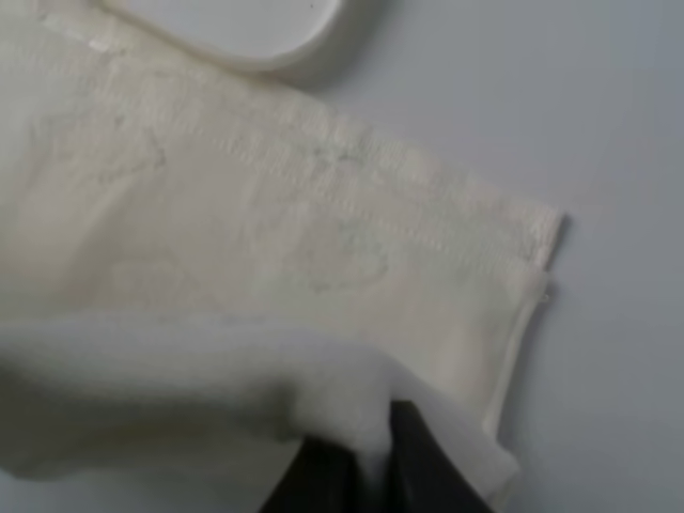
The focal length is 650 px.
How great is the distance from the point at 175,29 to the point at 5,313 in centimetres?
12.1

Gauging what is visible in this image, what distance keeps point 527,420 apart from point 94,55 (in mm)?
209

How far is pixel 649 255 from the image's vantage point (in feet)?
0.83

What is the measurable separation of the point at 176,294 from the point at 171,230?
0.02 m

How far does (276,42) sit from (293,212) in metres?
0.07

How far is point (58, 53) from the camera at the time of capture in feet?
0.81

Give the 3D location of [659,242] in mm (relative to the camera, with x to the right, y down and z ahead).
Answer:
(123, -7, 257)

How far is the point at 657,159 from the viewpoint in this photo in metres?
0.26

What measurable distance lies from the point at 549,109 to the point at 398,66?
0.207 ft

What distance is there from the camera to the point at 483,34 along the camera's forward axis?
10.45 inches

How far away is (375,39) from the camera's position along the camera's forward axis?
25.9cm

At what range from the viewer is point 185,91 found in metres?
0.25

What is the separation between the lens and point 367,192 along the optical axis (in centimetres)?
24.6

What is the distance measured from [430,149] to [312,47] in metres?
0.06

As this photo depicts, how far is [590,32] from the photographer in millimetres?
272

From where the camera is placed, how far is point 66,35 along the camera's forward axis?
24.6 centimetres

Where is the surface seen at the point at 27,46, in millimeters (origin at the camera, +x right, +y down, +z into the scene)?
(-118, -79, 243)

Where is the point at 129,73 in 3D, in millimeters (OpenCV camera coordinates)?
(-82, -71, 248)
